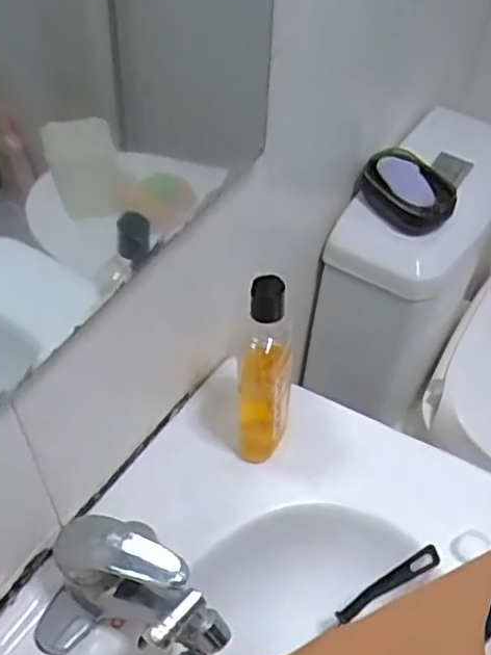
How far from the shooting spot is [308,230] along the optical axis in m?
0.885

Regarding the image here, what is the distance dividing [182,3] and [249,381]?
1.026m

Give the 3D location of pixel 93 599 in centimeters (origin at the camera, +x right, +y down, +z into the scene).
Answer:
(-11.6, 20.7, 49.3)

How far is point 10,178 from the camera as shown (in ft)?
6.489

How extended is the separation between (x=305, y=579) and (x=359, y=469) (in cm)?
11.5

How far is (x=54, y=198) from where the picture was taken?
129.7 cm

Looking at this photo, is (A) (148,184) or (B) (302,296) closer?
(B) (302,296)

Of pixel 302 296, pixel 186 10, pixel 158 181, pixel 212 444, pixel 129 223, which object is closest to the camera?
pixel 129 223

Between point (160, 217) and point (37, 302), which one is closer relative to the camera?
point (37, 302)

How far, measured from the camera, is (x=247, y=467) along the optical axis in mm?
627

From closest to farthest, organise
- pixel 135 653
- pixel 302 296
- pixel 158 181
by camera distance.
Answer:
pixel 135 653
pixel 302 296
pixel 158 181

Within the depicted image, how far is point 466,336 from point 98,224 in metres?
0.639

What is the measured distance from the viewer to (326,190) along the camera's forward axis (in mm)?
867

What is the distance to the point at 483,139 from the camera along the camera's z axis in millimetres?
958

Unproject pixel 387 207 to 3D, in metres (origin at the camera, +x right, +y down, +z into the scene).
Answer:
(0.166, -0.134, 0.822)

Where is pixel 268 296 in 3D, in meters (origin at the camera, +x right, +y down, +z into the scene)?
(0.019, -0.020, 0.531)

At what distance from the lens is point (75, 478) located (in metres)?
0.560

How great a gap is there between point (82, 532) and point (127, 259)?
235mm

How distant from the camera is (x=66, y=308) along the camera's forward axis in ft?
2.535

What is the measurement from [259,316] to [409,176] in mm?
402

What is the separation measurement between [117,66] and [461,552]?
5.375ft

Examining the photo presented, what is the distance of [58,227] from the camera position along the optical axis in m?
1.250

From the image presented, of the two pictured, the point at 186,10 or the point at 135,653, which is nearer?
the point at 135,653
